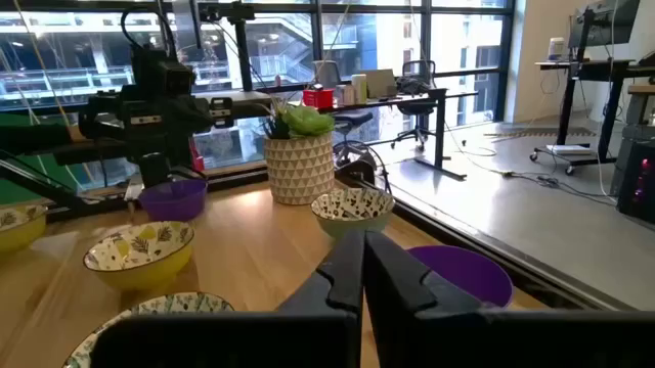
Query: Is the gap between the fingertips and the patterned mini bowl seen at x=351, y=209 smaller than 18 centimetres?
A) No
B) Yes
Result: A) No
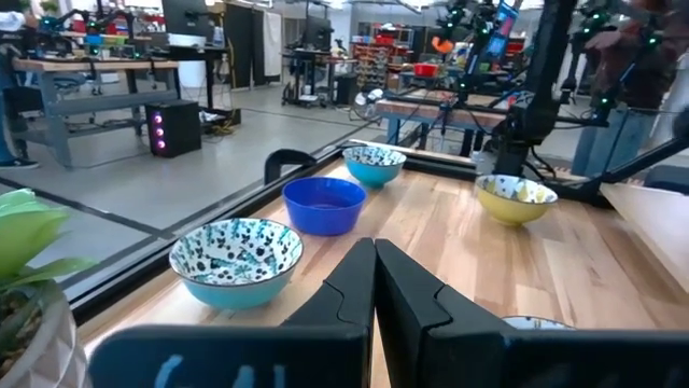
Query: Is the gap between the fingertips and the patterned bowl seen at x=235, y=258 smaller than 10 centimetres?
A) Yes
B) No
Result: B) No
